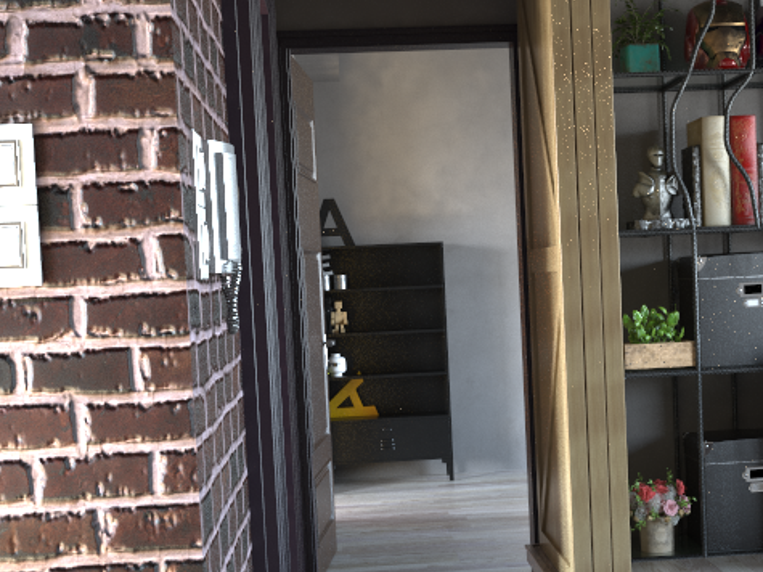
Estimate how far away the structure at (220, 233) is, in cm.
282.8
